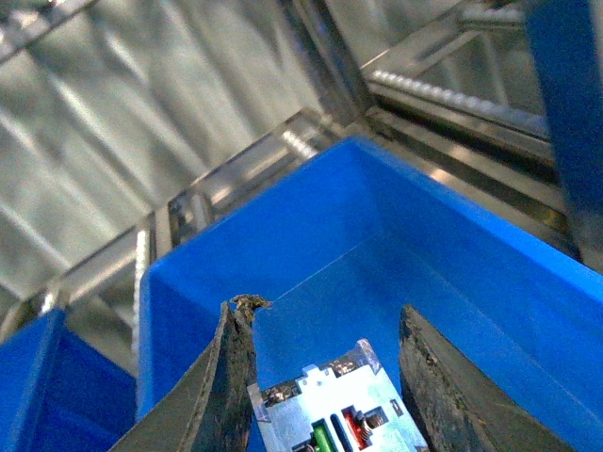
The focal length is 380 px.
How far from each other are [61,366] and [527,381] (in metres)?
0.469

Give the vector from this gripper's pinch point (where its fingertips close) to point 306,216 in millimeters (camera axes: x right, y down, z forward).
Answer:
(-1, -41, 404)

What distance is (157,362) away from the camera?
0.355 metres

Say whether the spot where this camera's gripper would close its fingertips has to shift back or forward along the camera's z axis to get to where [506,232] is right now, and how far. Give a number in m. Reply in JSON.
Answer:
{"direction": "forward", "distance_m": 0.161}

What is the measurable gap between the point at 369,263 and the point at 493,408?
17.93 inches

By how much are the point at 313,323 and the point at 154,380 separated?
212mm

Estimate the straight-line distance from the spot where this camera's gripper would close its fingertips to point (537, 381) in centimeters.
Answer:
29.2

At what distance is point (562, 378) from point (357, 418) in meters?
0.297

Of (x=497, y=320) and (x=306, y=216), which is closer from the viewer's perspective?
(x=497, y=320)

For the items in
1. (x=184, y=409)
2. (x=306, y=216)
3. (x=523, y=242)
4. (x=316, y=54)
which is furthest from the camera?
(x=316, y=54)

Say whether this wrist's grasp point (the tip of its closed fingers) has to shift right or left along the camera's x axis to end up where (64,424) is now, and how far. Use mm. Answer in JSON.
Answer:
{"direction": "left", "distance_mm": 243}

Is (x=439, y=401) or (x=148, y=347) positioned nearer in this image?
(x=439, y=401)

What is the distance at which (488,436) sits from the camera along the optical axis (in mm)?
61

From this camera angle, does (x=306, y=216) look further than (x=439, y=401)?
Yes

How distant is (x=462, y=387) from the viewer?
0.069m

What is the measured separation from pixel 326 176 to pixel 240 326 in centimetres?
41.9

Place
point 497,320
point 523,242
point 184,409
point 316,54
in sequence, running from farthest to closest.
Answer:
point 316,54 > point 497,320 > point 523,242 > point 184,409

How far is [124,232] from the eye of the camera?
922 millimetres

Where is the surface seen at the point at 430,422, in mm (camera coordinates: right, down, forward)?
(27, 40, 77)

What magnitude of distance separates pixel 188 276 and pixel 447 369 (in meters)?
0.448

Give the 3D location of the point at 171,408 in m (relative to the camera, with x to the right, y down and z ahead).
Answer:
(-0.023, 0.032, 0.067)

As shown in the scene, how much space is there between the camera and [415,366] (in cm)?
8.3

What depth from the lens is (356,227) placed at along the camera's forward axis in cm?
53.4

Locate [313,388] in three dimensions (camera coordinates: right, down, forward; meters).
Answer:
(0.003, 0.035, 0.084)

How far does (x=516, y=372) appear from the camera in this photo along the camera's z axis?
315mm

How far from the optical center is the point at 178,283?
1.585 ft

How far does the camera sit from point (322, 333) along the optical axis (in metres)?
0.464
